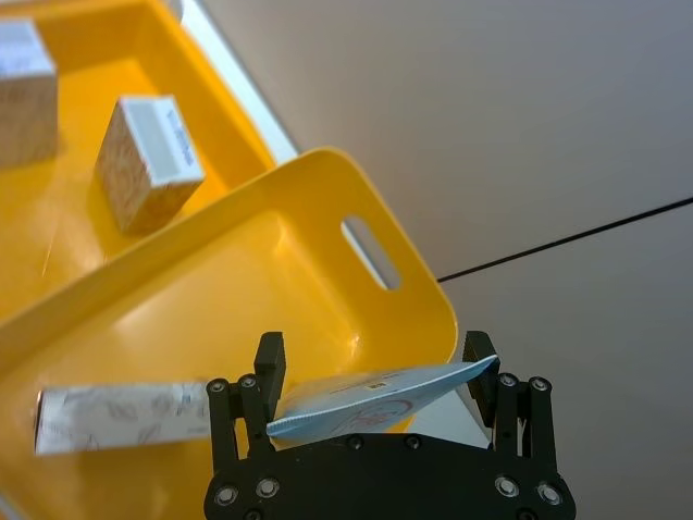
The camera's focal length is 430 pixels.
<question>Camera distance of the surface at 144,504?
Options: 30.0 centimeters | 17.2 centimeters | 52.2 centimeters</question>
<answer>30.0 centimeters</answer>
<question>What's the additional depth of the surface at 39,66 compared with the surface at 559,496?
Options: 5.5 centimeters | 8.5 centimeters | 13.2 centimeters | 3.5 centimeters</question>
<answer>13.2 centimeters</answer>
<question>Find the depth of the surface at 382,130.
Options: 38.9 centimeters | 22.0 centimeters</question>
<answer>38.9 centimeters</answer>
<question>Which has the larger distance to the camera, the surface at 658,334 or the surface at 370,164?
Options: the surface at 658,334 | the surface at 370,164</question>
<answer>the surface at 370,164</answer>
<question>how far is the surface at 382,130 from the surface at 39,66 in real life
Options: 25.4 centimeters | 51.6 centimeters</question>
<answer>25.4 centimeters</answer>
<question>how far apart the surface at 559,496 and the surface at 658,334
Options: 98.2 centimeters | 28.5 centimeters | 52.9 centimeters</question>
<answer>28.5 centimeters</answer>
